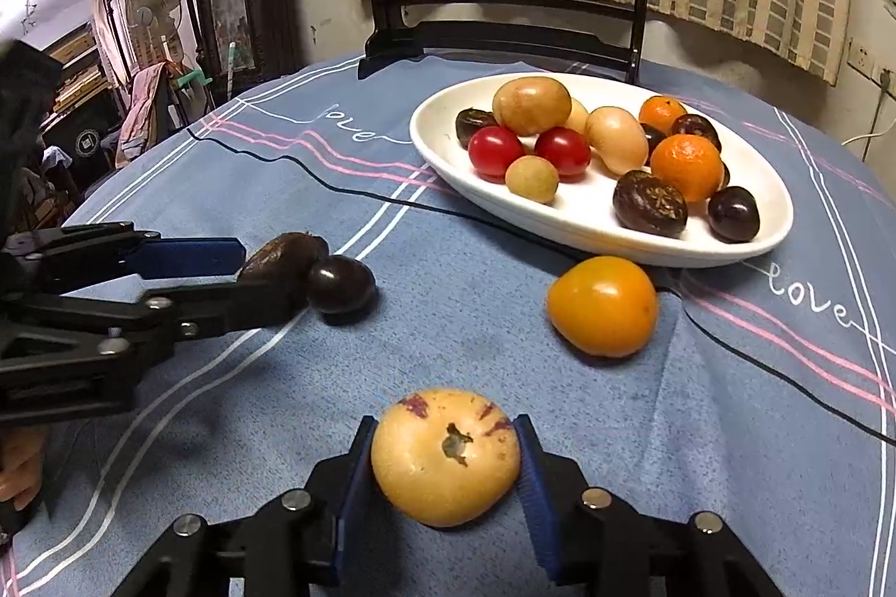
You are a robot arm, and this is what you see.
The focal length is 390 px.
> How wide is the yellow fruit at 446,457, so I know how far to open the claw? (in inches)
Approximately 1.6 inches
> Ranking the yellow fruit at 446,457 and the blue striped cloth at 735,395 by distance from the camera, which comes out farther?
The blue striped cloth
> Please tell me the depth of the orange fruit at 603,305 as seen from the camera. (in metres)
Approximately 0.126 metres
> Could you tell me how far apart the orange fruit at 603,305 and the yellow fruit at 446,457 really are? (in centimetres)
Approximately 7.4 centimetres
